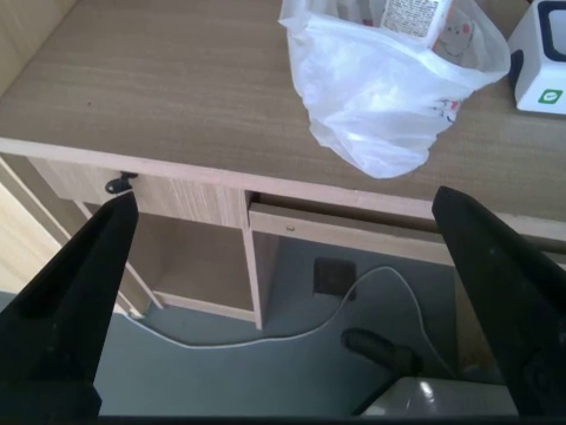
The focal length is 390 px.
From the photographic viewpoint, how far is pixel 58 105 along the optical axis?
1.474 ft

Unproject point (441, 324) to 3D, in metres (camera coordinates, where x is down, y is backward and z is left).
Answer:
(0.297, -1.056, -0.419)

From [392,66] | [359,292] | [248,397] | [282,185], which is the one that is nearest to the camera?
[392,66]

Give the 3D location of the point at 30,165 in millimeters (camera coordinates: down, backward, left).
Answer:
(-66, -512, 356)

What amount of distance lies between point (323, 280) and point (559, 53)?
786 millimetres

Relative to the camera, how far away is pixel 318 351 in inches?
39.66

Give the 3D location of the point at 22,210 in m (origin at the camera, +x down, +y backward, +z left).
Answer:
(-0.003, -0.547, 0.392)

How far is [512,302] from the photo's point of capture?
0.313ft

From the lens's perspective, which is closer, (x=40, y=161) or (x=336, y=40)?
(x=336, y=40)

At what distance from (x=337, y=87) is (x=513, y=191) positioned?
0.207m

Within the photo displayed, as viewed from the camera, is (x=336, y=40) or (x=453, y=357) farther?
(x=453, y=357)

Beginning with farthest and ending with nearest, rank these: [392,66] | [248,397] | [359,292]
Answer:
[359,292] > [248,397] > [392,66]

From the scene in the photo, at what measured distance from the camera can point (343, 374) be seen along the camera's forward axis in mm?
981

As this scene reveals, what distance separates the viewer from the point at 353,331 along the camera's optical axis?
1030 mm

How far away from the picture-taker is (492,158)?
427 millimetres

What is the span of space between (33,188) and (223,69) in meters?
0.328

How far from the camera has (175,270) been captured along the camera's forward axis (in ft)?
3.175

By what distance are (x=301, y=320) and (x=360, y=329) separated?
0.155 m

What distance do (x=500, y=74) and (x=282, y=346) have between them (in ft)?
2.677

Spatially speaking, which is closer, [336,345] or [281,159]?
[281,159]

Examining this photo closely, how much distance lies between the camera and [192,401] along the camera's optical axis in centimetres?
93.4

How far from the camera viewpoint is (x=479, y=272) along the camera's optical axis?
0.109 m

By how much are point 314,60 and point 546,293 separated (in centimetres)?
33.6
